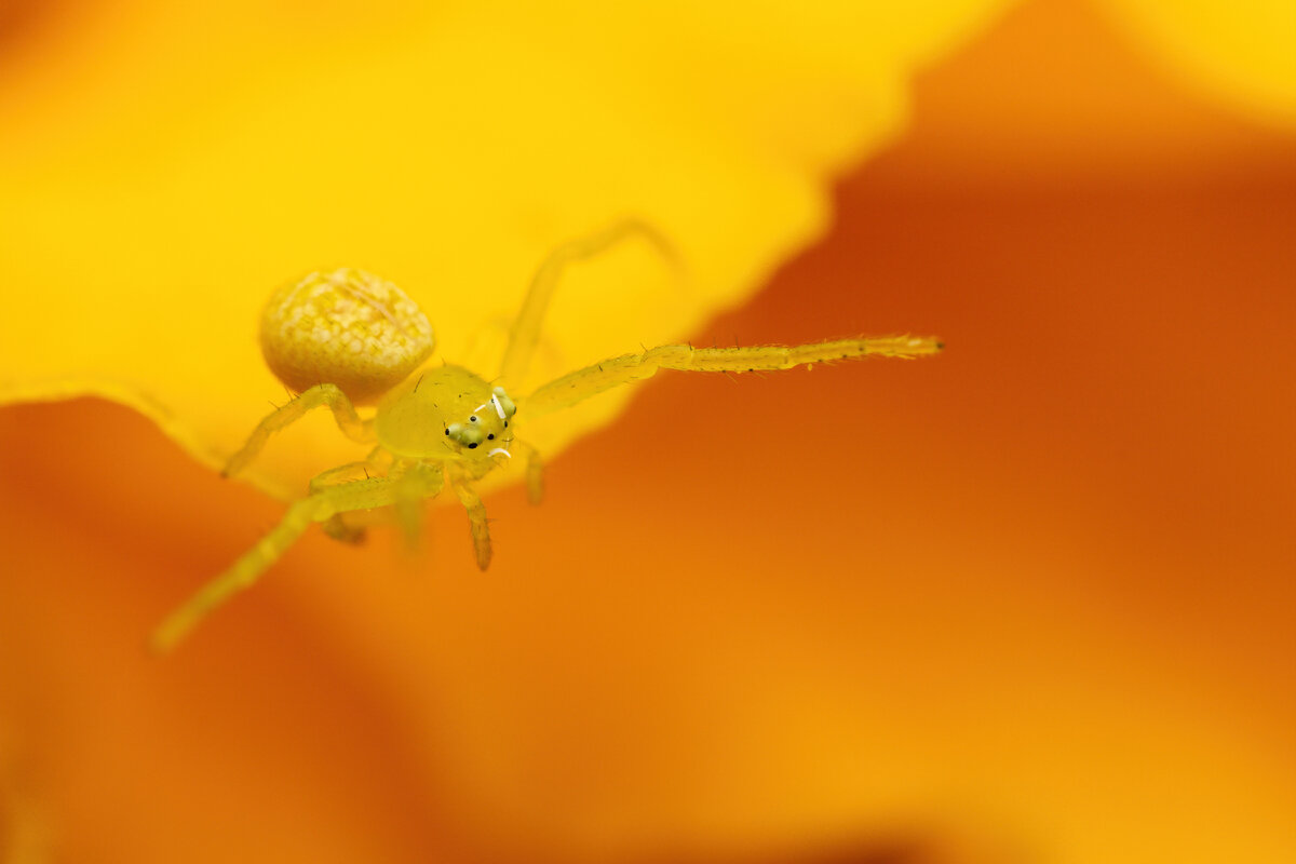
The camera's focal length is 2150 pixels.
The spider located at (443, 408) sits 0.044 meters from the camera.
